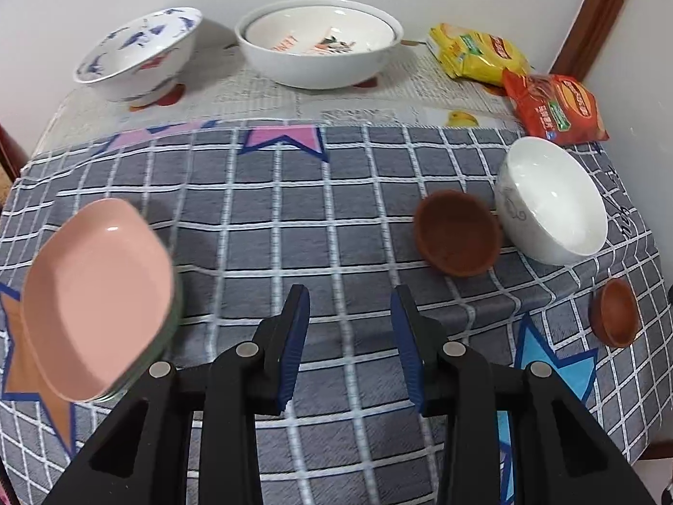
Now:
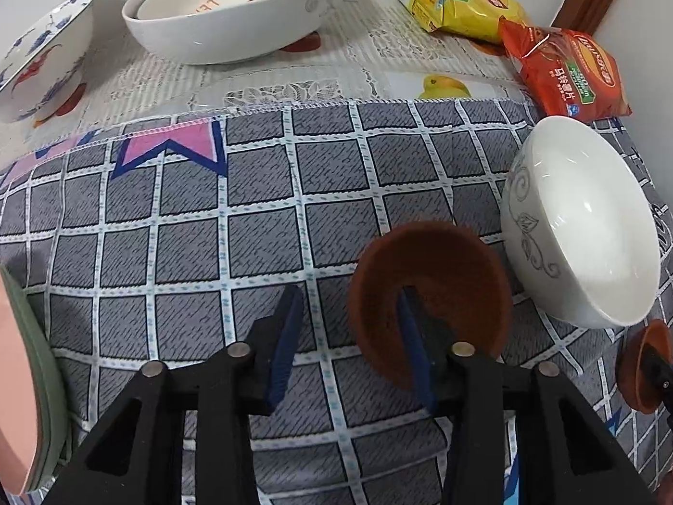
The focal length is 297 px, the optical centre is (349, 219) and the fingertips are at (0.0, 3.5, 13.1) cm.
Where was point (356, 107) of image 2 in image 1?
[406, 129]
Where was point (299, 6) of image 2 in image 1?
[373, 59]
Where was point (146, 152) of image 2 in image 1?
[267, 141]
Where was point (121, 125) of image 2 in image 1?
[241, 120]
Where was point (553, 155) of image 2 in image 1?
[527, 162]
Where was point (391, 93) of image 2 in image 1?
[427, 121]
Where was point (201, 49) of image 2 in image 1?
[304, 78]
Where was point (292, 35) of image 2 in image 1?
[363, 77]
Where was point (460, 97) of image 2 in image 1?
[472, 126]
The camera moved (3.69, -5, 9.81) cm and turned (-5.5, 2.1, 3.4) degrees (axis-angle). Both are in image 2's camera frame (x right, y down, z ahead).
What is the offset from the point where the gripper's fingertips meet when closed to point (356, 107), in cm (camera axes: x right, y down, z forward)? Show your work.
Match in image 1: (406, 129)
Lens distortion: too large to triangulate
Depth: about 18.3 cm
Right of the camera: about 0.4 cm
Down from the camera: about -7.2 cm
From the fingertips = (right, down, depth) - fingertips = (0.4, -7.2, 18.3) - (0.0, 3.5, 13.1) = (0.4, -10.7, 5.2) cm
Between the fingers? no
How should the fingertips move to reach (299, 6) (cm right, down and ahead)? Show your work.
Match in image 1: (373, 59)
Lens distortion: too large to triangulate
Depth: about 15.3 cm
Right of the camera: about -3.2 cm
Down from the camera: about -13.6 cm
From the fingertips = (right, down, depth) - fingertips = (-3.2, -13.6, 15.3) - (0.0, 3.5, 13.1) = (-3.2, -17.1, 2.2) cm
Between the fingers? no
